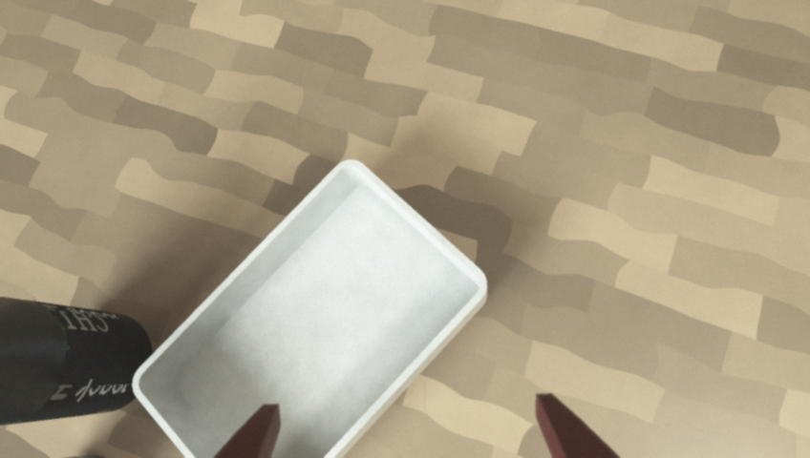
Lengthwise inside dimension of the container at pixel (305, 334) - 14 cm
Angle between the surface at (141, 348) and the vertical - 0°
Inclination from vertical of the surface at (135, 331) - 0°
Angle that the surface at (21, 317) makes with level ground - 60°
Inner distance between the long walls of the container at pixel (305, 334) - 8 cm
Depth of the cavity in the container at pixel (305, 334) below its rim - 3 cm
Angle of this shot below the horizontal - 74°
